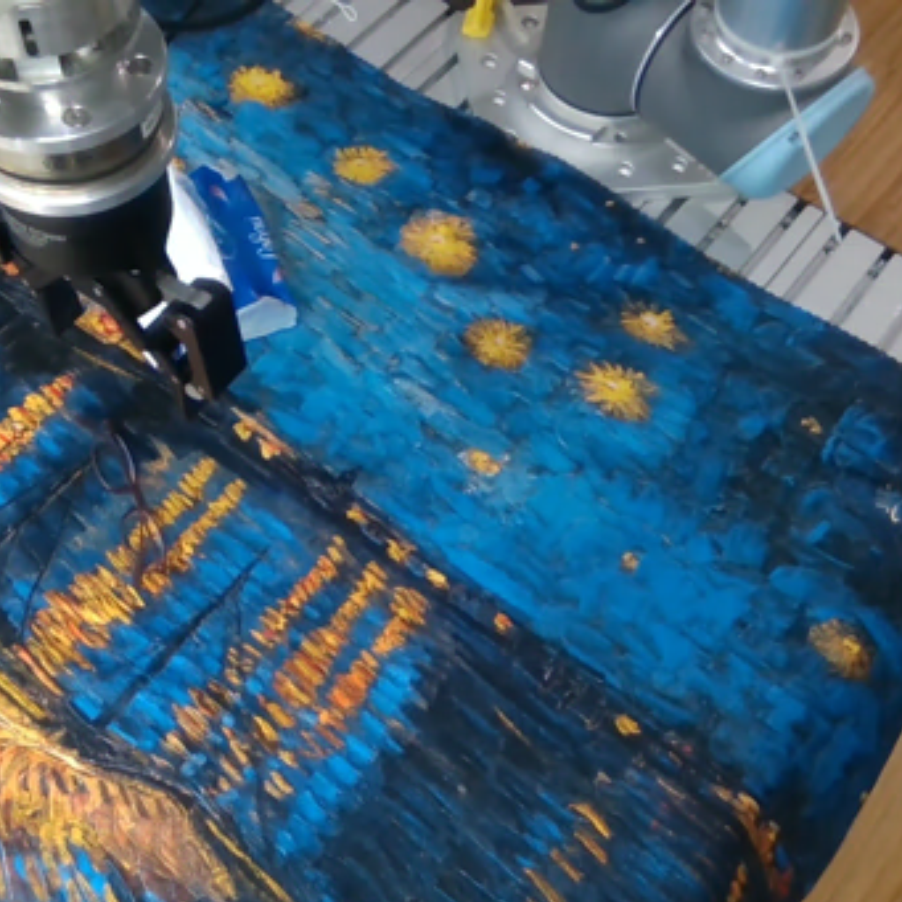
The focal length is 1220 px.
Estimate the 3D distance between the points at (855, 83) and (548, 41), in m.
0.247
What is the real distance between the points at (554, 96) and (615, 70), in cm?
8.2
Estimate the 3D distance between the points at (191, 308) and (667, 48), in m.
0.520
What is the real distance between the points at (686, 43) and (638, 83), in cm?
4.8
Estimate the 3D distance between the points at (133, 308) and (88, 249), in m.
0.054
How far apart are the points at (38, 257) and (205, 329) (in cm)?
7.8
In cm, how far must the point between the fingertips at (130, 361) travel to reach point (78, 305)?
4.4
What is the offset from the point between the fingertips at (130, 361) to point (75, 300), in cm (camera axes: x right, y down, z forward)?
-3.1, -3.3, 0.5
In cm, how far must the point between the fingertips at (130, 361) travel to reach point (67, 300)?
4.6
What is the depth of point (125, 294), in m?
0.561
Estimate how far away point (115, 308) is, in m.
0.562
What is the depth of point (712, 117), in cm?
87.5
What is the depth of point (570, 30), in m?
0.944
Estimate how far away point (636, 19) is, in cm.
90.2
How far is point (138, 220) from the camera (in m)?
0.519
